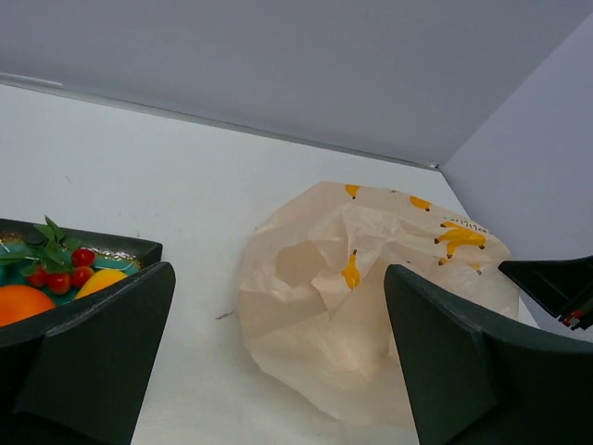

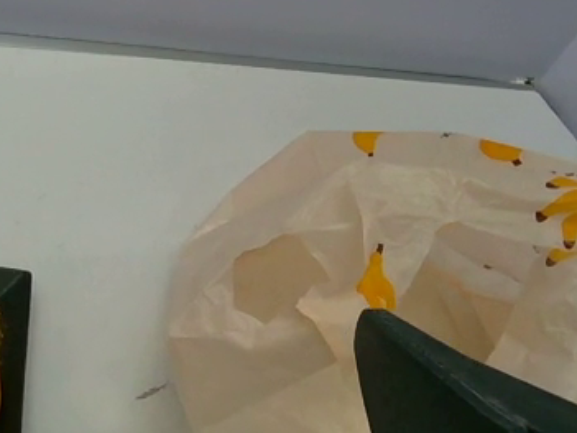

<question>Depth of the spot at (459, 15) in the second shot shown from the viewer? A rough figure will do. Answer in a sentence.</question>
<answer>The spot at (459, 15) in the second shot shown sits about 91 centimetres away.</answer>
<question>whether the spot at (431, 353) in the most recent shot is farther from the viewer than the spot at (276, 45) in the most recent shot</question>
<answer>No.</answer>
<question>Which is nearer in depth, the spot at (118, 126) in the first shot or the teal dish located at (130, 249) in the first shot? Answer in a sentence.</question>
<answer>I'd say the teal dish located at (130, 249) in the first shot.</answer>
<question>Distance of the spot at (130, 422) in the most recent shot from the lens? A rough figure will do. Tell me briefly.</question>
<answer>44 centimetres, roughly.</answer>
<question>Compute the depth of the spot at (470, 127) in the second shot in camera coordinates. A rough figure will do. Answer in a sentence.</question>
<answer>The camera is 89 centimetres from the spot at (470, 127) in the second shot.</answer>
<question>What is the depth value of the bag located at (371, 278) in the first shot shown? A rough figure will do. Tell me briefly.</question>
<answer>41 centimetres from the camera.</answer>
